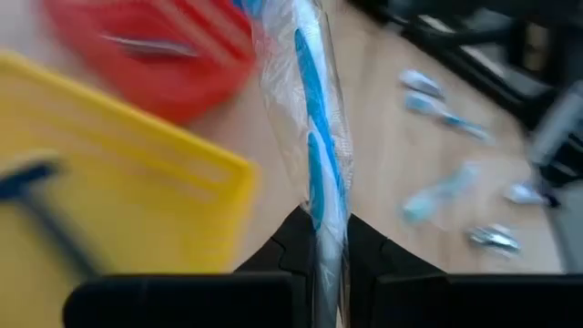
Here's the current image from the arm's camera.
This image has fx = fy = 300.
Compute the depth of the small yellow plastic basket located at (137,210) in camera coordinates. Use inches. 7.1in
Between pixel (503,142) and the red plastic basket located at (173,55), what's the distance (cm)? 50.5cm
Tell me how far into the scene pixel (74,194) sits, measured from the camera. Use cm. 16.9cm
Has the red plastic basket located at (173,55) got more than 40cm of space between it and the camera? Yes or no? no
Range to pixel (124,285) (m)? 0.035m
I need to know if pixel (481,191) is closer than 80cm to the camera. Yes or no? yes
